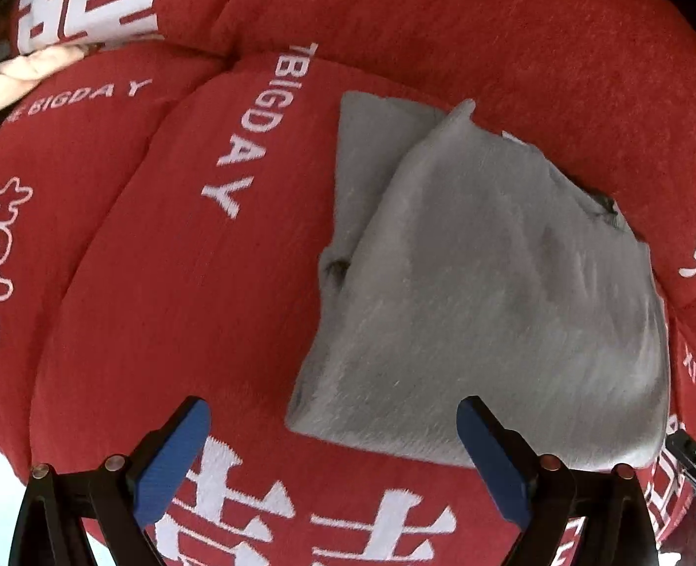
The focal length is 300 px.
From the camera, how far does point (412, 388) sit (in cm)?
15.7

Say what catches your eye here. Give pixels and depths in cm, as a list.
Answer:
- red cover (183,270): 17.0 cm

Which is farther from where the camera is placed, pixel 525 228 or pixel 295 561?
pixel 525 228

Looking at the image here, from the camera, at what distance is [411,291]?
173 millimetres

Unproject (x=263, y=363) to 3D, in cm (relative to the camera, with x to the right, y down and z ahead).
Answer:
(-4.7, 4.4, 16.0)

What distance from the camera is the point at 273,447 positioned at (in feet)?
0.48

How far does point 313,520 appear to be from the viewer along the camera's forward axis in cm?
13.8

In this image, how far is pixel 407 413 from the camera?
15.3 cm

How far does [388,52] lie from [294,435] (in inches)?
11.91

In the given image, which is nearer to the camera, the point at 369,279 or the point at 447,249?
the point at 369,279

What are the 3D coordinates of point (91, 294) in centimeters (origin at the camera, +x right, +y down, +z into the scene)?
(-18.4, 0.3, 16.2)

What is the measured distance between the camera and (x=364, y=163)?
0.19 meters

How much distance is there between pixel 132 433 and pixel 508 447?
0.20m

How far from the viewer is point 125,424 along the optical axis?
0.14 metres

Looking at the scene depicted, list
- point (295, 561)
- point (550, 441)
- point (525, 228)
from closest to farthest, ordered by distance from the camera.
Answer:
point (295, 561) → point (550, 441) → point (525, 228)

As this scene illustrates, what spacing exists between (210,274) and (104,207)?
13.9 centimetres

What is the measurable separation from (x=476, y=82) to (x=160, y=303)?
0.30 metres

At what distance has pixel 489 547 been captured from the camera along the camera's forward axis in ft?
0.48
